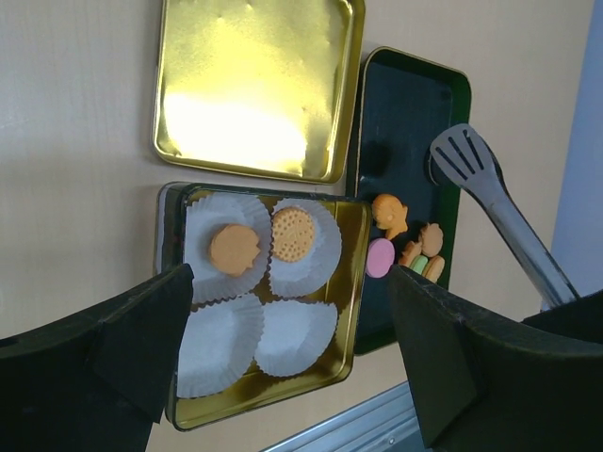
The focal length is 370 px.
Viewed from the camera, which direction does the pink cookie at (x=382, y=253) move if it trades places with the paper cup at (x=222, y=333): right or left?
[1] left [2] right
[1]
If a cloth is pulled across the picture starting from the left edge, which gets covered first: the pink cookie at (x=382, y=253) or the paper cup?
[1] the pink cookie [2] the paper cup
[2]
